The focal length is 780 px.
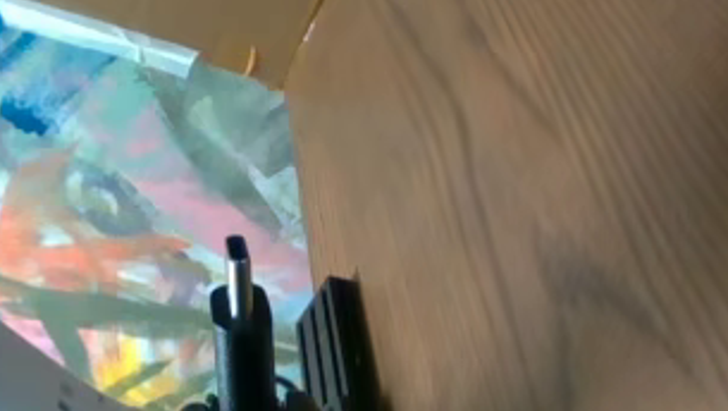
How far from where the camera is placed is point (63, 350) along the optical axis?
1187 millimetres

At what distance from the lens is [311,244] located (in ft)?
2.269

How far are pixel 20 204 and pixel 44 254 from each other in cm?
9.8

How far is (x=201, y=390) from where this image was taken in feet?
4.290

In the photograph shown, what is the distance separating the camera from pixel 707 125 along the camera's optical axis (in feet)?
1.113

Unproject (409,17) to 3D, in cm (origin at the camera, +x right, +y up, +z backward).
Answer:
(3.4, 14.9, -62.7)

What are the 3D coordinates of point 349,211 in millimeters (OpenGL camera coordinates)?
(-14, -5, -634)

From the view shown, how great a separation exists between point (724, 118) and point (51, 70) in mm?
730

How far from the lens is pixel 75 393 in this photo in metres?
0.354

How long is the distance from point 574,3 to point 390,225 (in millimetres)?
201

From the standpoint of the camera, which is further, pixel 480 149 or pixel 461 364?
pixel 480 149

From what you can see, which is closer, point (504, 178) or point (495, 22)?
point (504, 178)

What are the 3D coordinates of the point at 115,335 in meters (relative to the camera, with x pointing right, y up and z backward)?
(-0.391, -0.206, -1.182)

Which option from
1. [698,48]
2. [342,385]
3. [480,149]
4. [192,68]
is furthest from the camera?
[192,68]

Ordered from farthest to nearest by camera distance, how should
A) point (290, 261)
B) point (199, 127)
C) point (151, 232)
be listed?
point (290, 261), point (151, 232), point (199, 127)

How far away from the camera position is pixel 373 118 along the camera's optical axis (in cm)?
64.1

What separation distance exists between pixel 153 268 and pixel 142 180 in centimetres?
17.0

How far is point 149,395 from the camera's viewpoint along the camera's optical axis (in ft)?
4.271

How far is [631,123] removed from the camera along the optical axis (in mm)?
378

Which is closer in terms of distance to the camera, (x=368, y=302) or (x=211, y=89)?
(x=368, y=302)

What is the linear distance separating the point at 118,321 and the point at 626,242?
0.952 meters

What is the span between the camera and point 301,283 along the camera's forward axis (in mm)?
1161

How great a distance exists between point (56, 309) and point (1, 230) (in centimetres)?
17.8
